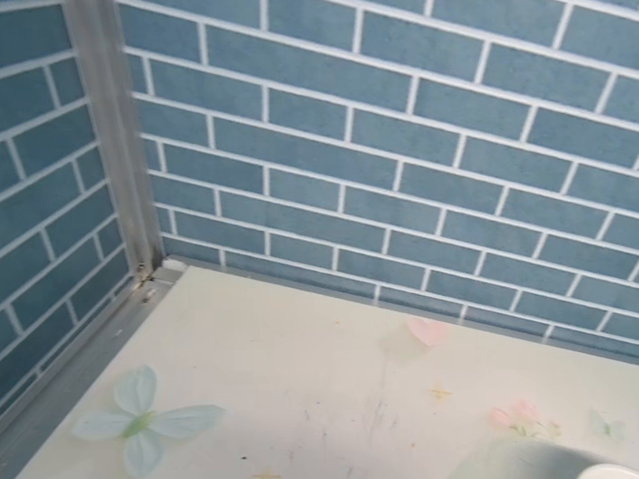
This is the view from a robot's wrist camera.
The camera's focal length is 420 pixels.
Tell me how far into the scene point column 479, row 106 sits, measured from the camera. 42.0 centimeters.
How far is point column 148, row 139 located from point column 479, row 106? 36.3 centimeters.
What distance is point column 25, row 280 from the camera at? 47.8 centimeters.
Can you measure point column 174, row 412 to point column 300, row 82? 32.0 centimeters.
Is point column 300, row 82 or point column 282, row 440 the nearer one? Point column 282, row 440.
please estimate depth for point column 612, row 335 51.3 centimeters.
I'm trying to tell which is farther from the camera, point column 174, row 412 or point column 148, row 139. Point column 148, row 139.
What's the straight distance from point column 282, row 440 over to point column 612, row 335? 46.2 centimeters.
